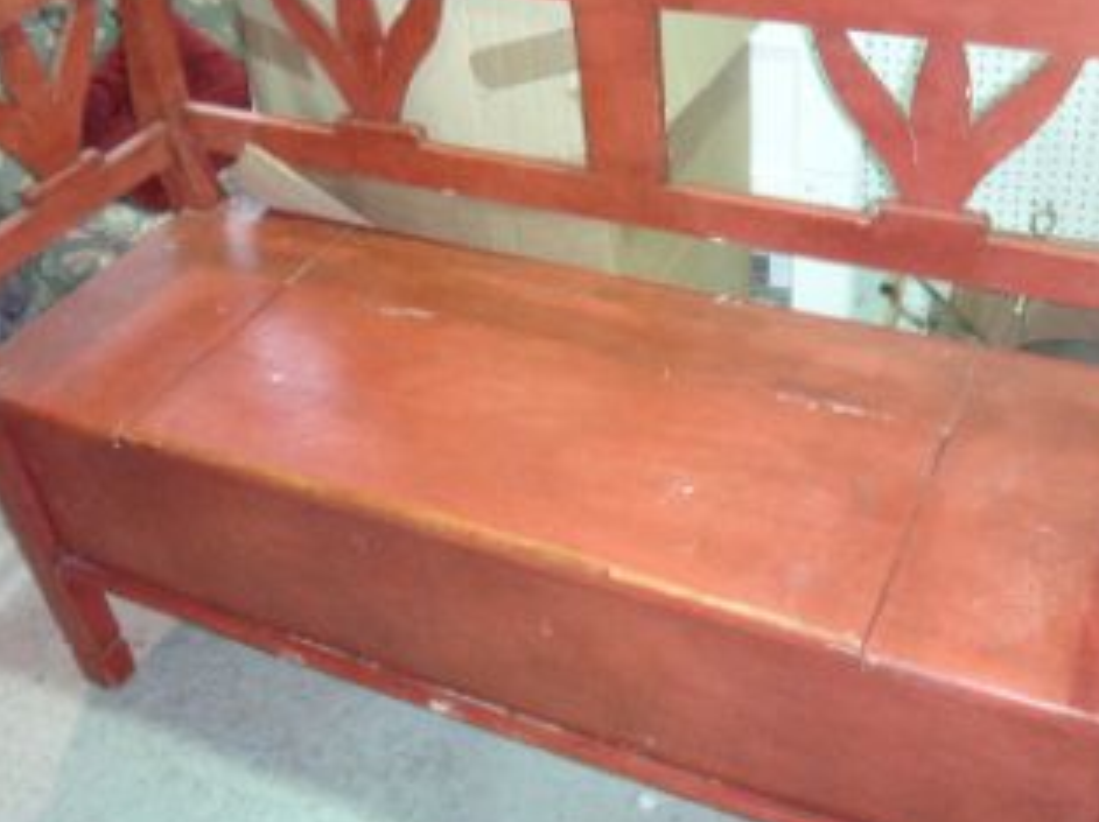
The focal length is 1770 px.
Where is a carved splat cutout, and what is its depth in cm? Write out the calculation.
Pixel: (939, 117)
Edges: (838, 96), (1037, 127)
Size in the image = √((1037 − 838)² + (127 − 96)²) = 201 px
Actual size ≈ 19.5 cm
Distance = focal length × actual size / size in the image = 1770 × 19.5 / 201 = 171.7 cm
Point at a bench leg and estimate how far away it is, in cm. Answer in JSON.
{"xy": [47, 554], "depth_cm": 207.6}
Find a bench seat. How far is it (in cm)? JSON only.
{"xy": [656, 494], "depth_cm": 169.3}
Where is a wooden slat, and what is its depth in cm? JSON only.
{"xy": [743, 218], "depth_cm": 184.1}
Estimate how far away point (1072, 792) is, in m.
1.544
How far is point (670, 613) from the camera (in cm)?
161.8
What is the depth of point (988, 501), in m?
1.657
